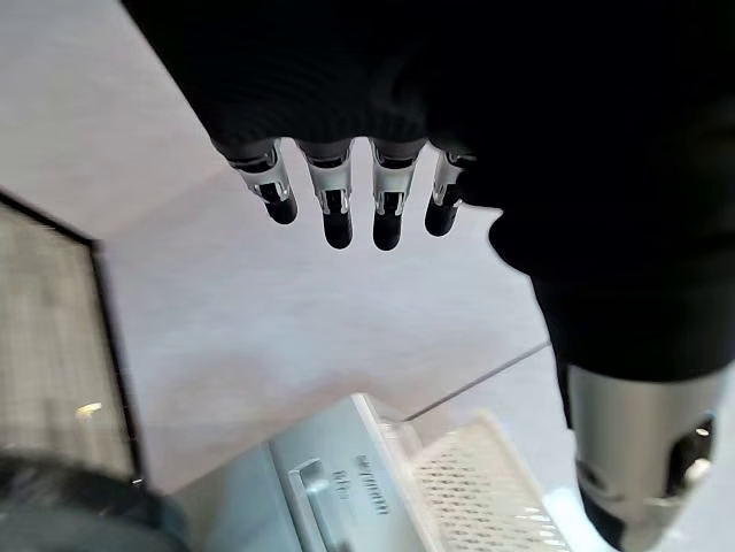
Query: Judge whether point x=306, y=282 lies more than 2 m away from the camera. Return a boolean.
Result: False
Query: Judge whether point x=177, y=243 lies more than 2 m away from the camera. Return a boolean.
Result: False
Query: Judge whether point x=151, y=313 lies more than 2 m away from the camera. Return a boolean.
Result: False
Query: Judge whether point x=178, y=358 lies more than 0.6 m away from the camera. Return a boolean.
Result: True
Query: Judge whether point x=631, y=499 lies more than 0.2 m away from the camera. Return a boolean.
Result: False
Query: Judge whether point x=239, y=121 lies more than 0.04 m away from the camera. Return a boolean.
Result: True
